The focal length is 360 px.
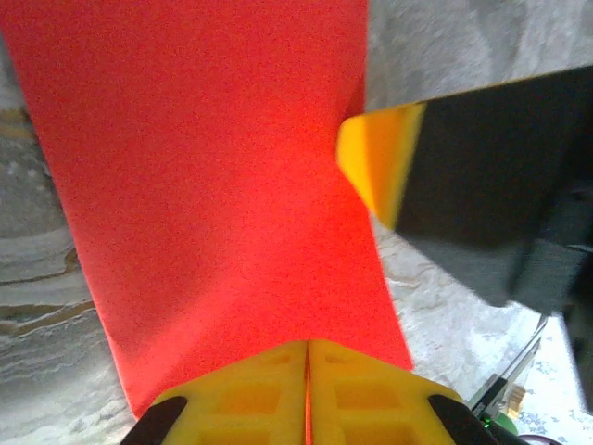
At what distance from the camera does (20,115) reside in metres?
0.065

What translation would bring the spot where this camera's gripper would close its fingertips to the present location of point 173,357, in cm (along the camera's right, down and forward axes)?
(-3.8, 0.3, 1.0)

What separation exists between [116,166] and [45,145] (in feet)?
0.043

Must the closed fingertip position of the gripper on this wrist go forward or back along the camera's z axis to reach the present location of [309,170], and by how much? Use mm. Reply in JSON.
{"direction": "forward", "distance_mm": 26}

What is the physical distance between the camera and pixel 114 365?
0.092m

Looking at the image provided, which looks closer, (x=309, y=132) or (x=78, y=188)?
(x=78, y=188)

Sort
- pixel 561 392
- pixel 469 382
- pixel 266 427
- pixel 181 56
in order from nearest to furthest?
1. pixel 266 427
2. pixel 181 56
3. pixel 469 382
4. pixel 561 392

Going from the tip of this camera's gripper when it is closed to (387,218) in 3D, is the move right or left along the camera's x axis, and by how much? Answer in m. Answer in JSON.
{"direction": "right", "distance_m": 0.023}

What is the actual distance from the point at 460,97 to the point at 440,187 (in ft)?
0.071

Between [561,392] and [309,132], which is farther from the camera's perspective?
[561,392]

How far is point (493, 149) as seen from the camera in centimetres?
8.4

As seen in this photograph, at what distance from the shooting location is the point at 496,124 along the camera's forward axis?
8.2 cm

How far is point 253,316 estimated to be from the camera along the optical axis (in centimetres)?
12.0

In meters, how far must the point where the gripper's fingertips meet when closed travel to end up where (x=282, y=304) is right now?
0.036

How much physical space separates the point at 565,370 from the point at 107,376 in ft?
2.451

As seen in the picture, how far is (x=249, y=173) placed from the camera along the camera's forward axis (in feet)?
0.337

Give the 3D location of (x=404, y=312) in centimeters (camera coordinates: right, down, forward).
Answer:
(5.8, 5.1, 20.5)

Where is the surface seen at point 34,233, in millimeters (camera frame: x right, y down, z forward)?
(-53, 2, 71)

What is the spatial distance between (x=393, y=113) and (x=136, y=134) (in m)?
0.062

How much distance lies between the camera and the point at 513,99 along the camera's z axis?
7.9 cm

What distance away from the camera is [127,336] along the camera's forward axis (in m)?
0.091

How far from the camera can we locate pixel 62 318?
0.080 m

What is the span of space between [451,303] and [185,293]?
21.2cm

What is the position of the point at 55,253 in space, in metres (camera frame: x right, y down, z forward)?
(-0.051, 0.006, 0.075)

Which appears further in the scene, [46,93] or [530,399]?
[530,399]

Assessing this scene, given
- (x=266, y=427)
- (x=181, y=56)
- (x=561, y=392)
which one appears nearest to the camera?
(x=266, y=427)

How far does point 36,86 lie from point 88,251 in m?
0.034
